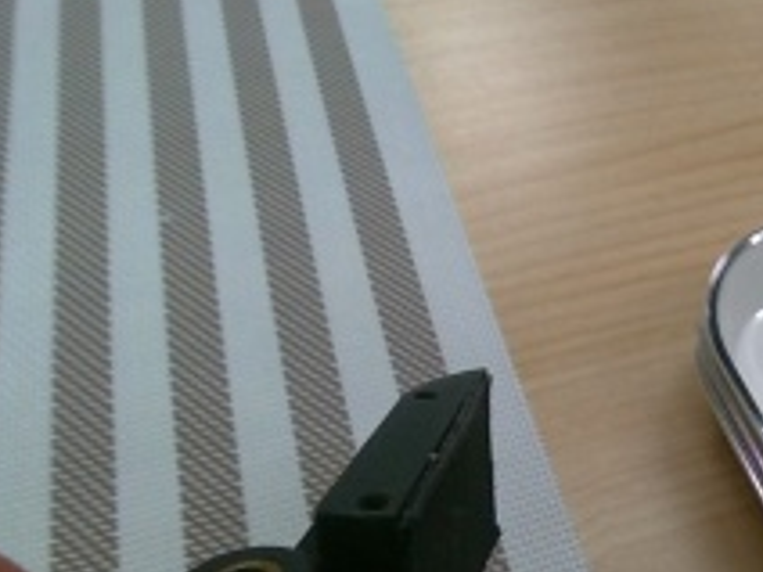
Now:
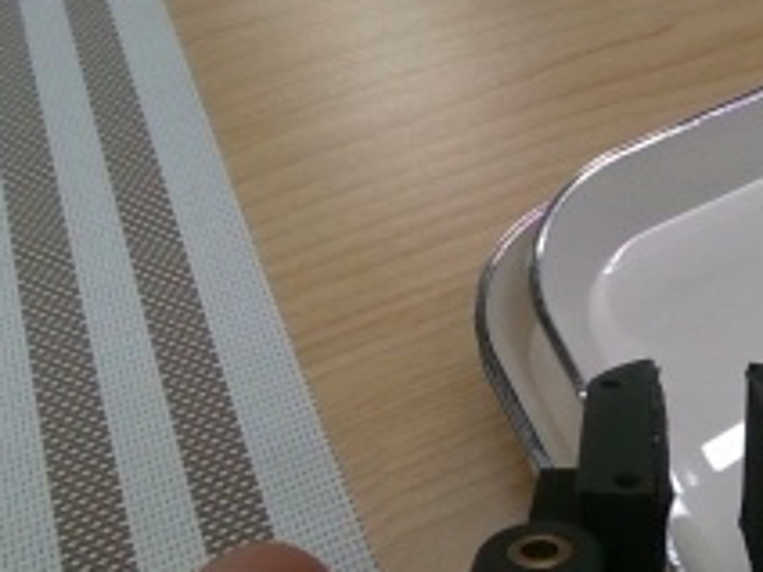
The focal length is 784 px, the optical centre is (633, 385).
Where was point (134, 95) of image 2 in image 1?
[363, 106]
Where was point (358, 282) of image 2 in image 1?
[568, 307]
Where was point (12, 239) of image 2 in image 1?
[259, 227]
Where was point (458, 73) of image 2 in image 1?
[654, 122]
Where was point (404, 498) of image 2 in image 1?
[614, 514]
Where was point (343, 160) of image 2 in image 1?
[552, 191]
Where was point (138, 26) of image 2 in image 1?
[364, 42]
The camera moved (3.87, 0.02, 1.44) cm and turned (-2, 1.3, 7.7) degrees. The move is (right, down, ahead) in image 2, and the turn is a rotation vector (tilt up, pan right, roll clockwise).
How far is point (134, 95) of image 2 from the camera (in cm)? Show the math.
Match in image 1: (363, 106)
Lens distortion: small
Without the rotation = (363, 106) rotated by (2, -1.3, -7.7) degrees = (302, 113)
Shift in x = 302 - 134 = 168 px
Pixels from centre = 302 - 633 = -331 px
Depth = (focal length · move right - pixels from centre · move ahead) / shift = (784 · 3.87 - (-331) · 1.44) / 168 = (3034.08 - (-476.64)) / 168 = 3510.72 / 168 = 20.9 cm
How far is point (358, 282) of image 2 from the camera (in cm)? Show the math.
Match in image 1: (568, 307)
Lens distortion: small
Without the rotation = (568, 307) rotated by (2, -1.3, -7.7) degrees = (538, 290)
Shift in x = 538 - 358 = 180 px
Pixels from centre = 538 - 633 = -95 px
Depth = (focal length · move right - pixels from centre · move ahead) / shift = (784 · 3.87 - (-95) · 1.44) / 180 = (3034.08 - (-136.8)) / 180 = 3170.88 / 180 = 17.6 cm
